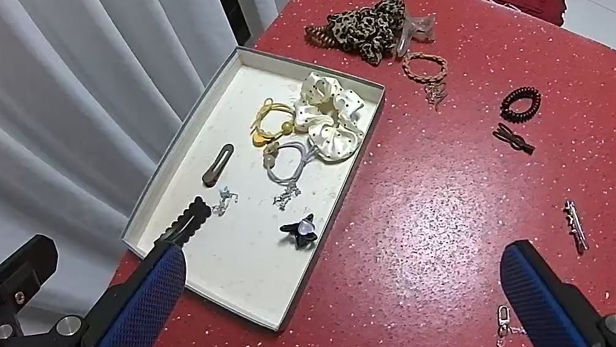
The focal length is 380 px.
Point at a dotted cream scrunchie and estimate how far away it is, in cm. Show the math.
Pixel: (326, 111)
Endpoints: (299, 98), (361, 141)
Apparent span = sqrt((361 - 299)^2 + (141 - 98)^2) = 75 px
True span: about 9.0 cm
Depth = focal length * true span / apparent span = 380 * 9.0 / 75 = 45.6 cm
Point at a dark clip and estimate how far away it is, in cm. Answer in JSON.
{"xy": [224, 155], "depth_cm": 42.8}
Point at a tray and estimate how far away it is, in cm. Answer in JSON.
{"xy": [241, 262], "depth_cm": 36.7}
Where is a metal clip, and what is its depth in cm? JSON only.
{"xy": [576, 232], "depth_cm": 35.1}
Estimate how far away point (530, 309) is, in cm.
8.9
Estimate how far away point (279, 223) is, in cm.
38.6
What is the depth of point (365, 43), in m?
0.48
